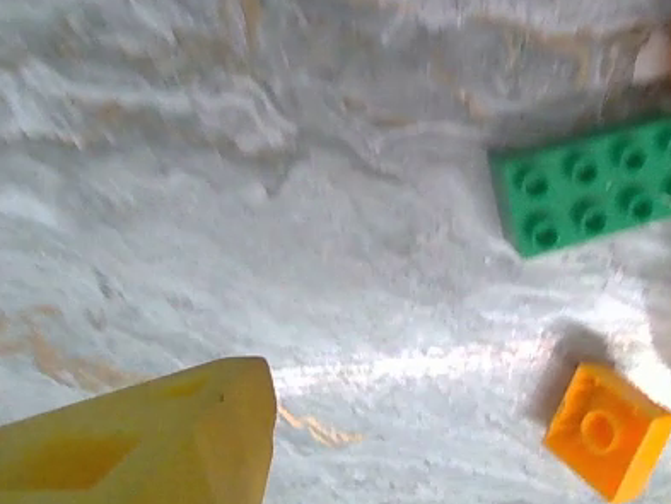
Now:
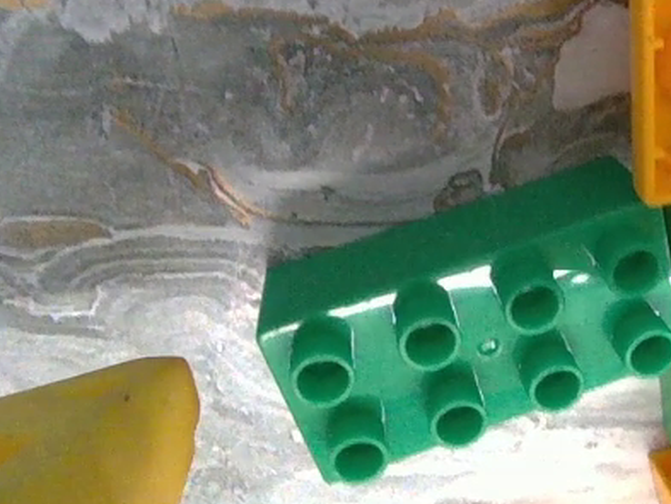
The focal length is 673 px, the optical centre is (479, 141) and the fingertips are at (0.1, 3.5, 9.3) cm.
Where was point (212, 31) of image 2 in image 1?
[482, 28]
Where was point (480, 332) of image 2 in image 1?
[605, 178]
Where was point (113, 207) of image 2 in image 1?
[422, 111]
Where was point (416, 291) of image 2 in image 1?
[575, 153]
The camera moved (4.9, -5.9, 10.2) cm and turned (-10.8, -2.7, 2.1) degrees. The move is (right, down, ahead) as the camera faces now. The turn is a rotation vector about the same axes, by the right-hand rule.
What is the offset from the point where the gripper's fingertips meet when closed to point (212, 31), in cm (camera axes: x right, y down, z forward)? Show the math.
In image 1: (482, 28)
Lens distortion: small
Corrected for the turn = (482, 28) rotated by (10.8, 2.7, -2.1) degrees = (508, -109)
Disparity in x = 508 − 212 = 296 px
Pixels from centre = 508 − 479 = 29 px
Depth = (focal length × move right − pixels from centre × move ahead) / disparity = (673 × 4.9 − 29 × 10.2) / 296 = (3297.7 − 295.8) / 296 = 3001.9 / 296 = 10.1 cm
Right of the camera = (x − centre x) × depth / focal length = (212 − 479) × 10.1 / 673 = -4.0 cm
Down from the camera = (y − centre y) × depth / focal length = (31 − 141) × 10.1 / 673 = -1.7 cm
Offset = (right, down, depth) − fingertips = (-4.0, -1.7, 10.1) − (0.1, 3.5, 9.3) = (-4.1, -5.2, 0.8) cm
Is that point where the fingertips would close? no
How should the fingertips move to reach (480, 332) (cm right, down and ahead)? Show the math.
In image 1: (605, 178)
Lens distortion: small
Corrected for the turn = (605, 178) rotated by (10.8, 2.7, -2.1) degrees = (638, 45)
Disparity in y = 45 − 332 = -287 px
Pixels from centre = 45 − 141 = -96 px
Depth = (focal length × move down − pixels from centre × move ahead) / disparity = (673 × (-5.9) − (-96) × 10.2) / (-287) = (-3970.7 − (-979.2)) / (-287) = -2991.5 / (-287) = 10.4 cm
Right of the camera = (x − centre x) × depth / focal length = (480 − 479) × 10.4 / 673 = 0.0 cm
Down from the camera = (y − centre y) × depth / focal length = (332 − 141) × 10.4 / 673 = 3.0 cm
Offset = (right, down, depth) − fingertips = (0.0, 3.0, 10.4) − (0.1, 3.5, 9.3) = (-0.1, -0.5, 1.1) cm
Is that point where the fingertips would close? maybe
